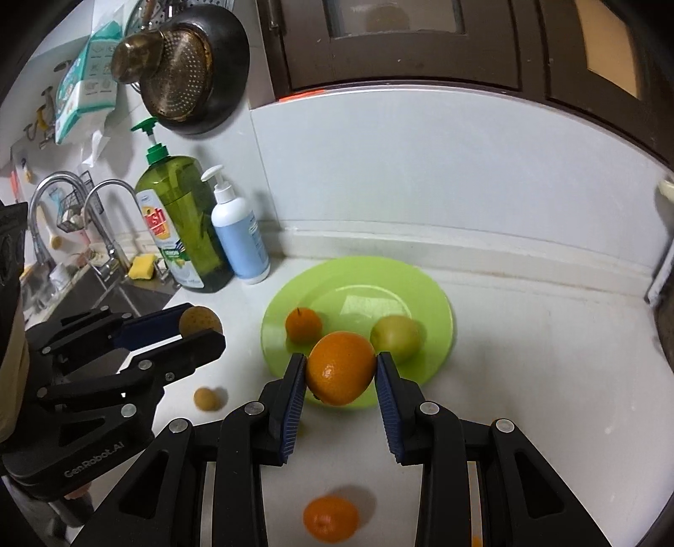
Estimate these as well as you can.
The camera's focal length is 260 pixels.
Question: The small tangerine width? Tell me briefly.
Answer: About 0.042 m across.

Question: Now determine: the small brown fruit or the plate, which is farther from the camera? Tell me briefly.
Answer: the plate

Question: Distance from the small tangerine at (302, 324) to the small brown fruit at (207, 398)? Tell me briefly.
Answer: 0.134 m

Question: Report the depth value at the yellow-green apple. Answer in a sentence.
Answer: It's 0.234 m away.

